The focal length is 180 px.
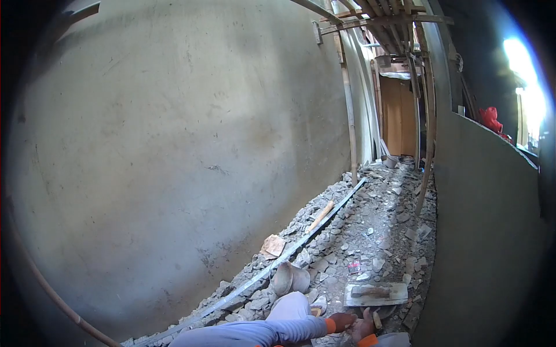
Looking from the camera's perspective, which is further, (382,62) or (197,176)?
(382,62)

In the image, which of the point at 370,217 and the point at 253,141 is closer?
the point at 253,141

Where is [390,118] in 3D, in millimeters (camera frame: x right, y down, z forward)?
(2455, -1314, 3275)

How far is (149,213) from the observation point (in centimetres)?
69.1

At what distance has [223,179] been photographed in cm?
98.4

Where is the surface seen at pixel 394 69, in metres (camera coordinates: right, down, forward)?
(2.425, -2.304, 2.682)

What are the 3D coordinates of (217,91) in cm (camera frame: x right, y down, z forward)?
(-34.5, -47.7, 85.5)

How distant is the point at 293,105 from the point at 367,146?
2.062 meters

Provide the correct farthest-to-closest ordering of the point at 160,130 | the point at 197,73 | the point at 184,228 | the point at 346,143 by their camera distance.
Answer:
the point at 346,143, the point at 184,228, the point at 197,73, the point at 160,130

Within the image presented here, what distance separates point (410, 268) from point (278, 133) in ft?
4.805

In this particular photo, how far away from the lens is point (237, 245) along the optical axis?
1.113 meters

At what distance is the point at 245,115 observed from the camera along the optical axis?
1017 millimetres

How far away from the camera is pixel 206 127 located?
2.791 feet

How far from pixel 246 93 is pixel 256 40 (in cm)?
42.6

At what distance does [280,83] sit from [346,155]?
1.295 metres

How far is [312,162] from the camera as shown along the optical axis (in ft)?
5.363

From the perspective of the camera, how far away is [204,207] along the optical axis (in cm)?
92.0

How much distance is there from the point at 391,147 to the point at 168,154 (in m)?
4.251

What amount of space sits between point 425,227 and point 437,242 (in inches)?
8.00

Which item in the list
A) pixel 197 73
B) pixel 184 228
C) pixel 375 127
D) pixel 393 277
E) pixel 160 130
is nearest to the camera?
pixel 160 130

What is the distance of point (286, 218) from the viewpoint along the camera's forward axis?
147.3cm

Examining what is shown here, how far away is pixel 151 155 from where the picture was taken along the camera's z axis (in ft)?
2.164

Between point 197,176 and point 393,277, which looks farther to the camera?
point 393,277
